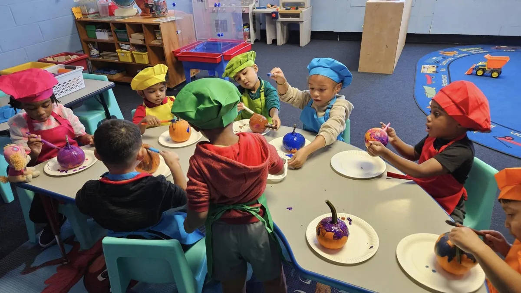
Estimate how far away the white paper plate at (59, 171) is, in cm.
162.7
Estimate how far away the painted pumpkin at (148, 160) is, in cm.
152.8
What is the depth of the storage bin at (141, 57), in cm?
460.5
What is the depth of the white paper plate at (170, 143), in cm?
183.1
